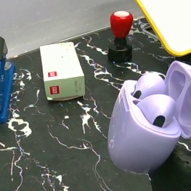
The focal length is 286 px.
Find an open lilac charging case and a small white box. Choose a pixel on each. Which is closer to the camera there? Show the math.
Open lilac charging case: pixel (144, 135), depth: about 10.7 cm
Small white box: pixel (62, 71), depth: about 39.9 cm
Depths: 10.7 < 39.9
Closer to the camera: open lilac charging case
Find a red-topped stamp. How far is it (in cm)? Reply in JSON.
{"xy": [120, 35], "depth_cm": 45.2}
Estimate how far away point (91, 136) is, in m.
0.35
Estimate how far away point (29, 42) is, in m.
0.56
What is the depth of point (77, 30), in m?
0.59
